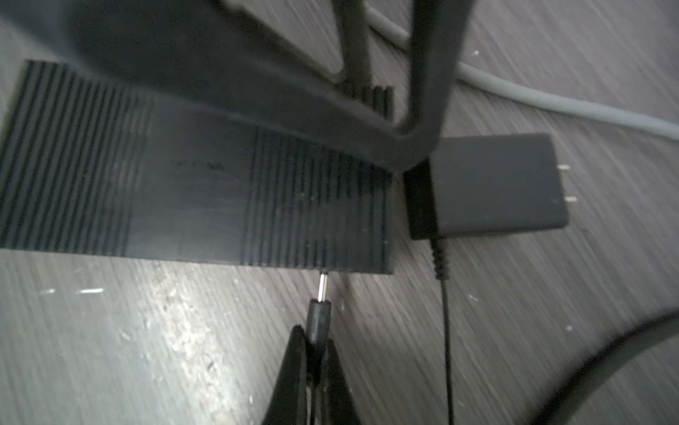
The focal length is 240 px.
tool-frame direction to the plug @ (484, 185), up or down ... up
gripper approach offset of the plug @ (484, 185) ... 20 millimetres
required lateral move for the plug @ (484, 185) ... right
